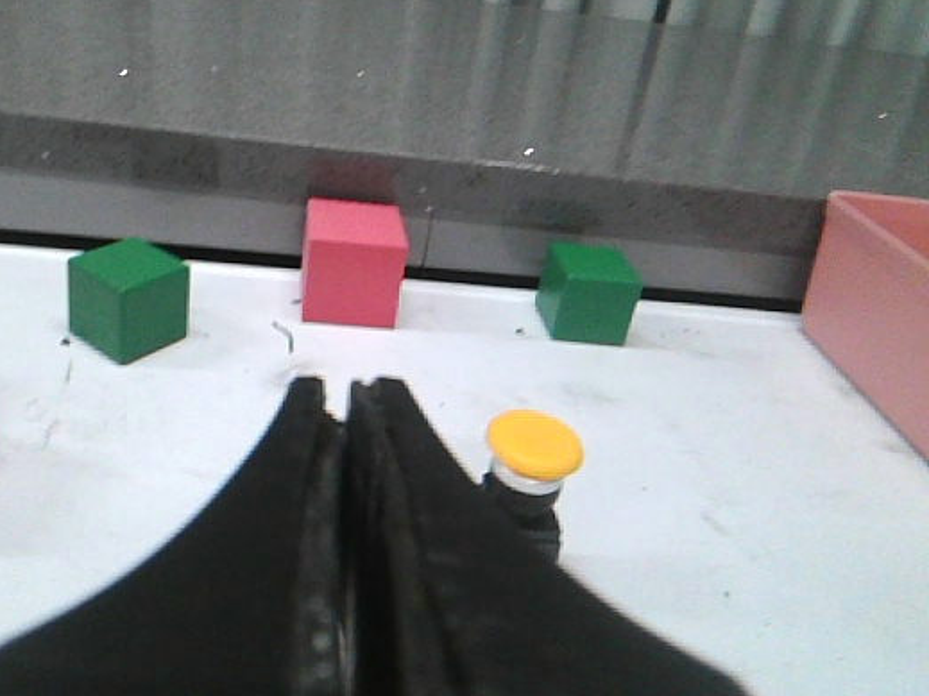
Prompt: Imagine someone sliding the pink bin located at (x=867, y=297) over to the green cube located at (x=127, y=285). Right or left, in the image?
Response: left

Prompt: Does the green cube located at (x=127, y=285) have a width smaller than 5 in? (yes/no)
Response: yes

